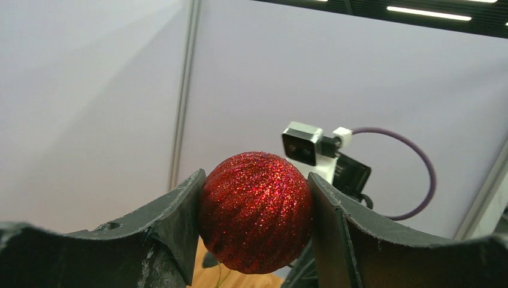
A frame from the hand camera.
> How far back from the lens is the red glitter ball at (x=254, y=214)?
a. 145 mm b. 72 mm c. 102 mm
c. 102 mm
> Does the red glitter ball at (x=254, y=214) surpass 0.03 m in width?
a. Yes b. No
a. Yes
